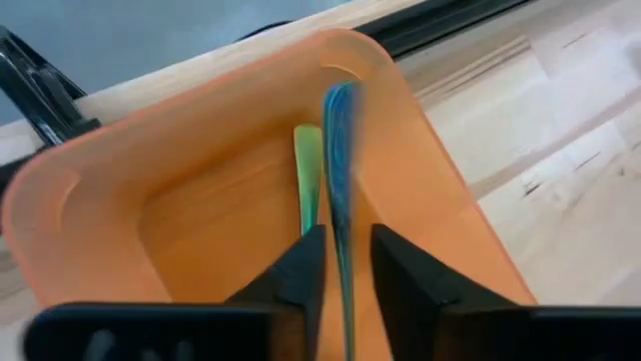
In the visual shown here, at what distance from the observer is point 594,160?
0.697ft

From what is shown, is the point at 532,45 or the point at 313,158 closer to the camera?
the point at 313,158

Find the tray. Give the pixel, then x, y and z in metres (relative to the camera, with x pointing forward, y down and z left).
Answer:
(211, 202), at (0.159, 0.009, 0.054)

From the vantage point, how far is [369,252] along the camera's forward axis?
0.562ft

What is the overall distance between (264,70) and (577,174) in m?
0.21

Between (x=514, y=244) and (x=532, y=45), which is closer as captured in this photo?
(x=514, y=244)

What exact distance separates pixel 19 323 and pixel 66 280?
0.07m

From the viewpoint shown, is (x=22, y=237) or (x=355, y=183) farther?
(x=355, y=183)

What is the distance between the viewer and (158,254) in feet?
0.49

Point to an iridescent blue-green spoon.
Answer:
(341, 170)

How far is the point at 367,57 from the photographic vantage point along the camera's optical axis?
0.12m

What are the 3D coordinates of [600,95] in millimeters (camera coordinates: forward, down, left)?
(223, -61, -193)

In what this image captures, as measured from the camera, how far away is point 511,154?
0.656 feet

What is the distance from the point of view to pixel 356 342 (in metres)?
0.16

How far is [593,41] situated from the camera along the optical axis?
231 millimetres

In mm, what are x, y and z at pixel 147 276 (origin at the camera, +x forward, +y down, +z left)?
(146, 42, 79)

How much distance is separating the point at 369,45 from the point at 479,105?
0.12m

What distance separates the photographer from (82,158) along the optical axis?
0.323 feet

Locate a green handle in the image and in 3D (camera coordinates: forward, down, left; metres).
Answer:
(308, 170), at (0.155, -0.006, 0.007)

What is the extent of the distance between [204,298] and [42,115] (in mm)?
104
